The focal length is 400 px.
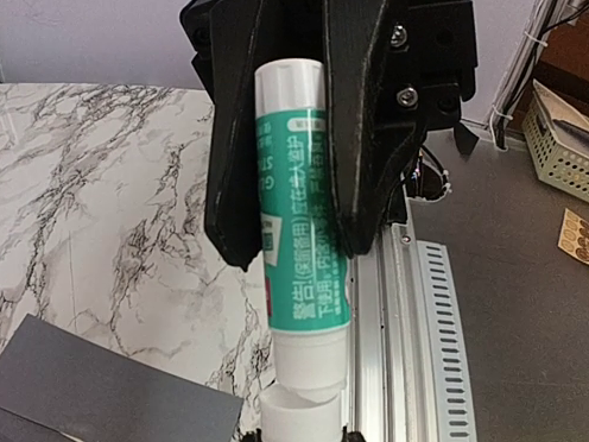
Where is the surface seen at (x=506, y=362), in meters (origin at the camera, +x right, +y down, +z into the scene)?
(0.212, 0.139, 0.345)

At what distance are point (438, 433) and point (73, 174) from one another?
49.5cm

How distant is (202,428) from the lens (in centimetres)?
27.2

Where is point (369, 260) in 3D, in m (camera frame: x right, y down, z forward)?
(0.079, 0.042, 0.416)

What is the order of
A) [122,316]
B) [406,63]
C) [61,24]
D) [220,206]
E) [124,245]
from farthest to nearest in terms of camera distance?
1. [61,24]
2. [124,245]
3. [122,316]
4. [406,63]
5. [220,206]

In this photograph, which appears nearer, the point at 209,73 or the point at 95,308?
the point at 209,73

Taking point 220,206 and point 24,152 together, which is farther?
point 24,152

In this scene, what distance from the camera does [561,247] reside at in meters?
0.477

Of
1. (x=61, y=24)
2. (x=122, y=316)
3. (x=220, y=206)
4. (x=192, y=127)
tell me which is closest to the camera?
(x=220, y=206)

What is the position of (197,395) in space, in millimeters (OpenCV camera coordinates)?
(-77, 136, 290)

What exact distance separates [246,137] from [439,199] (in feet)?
1.524

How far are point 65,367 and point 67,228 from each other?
6.54 inches

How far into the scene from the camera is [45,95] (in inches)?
22.90

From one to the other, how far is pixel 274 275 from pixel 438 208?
1.481ft

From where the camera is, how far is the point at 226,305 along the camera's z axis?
353 millimetres

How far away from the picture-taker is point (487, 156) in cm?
60.8

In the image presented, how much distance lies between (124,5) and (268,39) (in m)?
0.645

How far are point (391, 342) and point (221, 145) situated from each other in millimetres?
310

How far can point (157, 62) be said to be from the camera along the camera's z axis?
657 mm

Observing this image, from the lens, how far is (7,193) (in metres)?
0.417

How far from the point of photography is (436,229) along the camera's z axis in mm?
465

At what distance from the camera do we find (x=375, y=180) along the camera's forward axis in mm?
96

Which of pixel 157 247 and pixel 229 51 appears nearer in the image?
pixel 229 51
